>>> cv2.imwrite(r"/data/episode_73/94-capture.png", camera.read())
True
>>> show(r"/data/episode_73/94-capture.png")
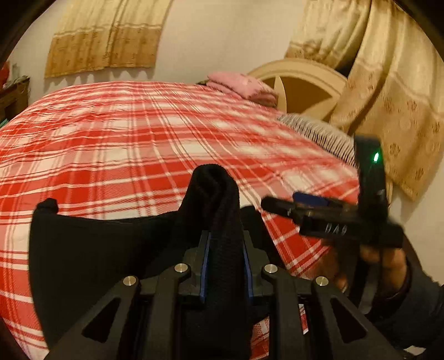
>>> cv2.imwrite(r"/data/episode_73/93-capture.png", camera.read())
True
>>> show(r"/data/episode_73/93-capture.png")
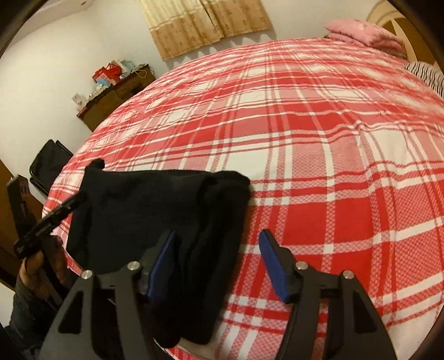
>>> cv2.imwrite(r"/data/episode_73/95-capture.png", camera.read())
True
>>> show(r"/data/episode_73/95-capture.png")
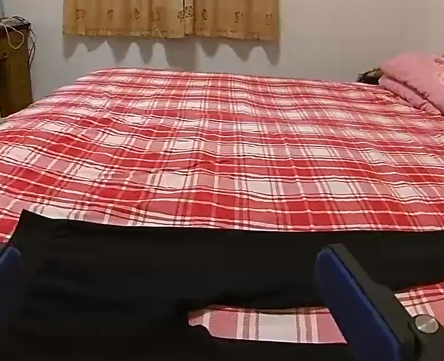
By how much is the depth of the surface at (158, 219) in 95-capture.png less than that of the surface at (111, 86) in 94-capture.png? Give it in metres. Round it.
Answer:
0.20
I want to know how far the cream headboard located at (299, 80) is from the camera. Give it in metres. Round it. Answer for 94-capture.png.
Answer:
1.09
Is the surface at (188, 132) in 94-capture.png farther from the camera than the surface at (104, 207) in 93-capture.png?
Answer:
yes
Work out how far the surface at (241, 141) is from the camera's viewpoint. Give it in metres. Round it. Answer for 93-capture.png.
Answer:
0.20
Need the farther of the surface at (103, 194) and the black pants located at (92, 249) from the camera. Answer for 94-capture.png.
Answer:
surface at (103, 194)
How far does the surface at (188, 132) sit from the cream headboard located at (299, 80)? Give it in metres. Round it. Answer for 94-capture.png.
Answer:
1.23
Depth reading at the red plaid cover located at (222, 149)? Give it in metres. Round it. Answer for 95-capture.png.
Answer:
0.83
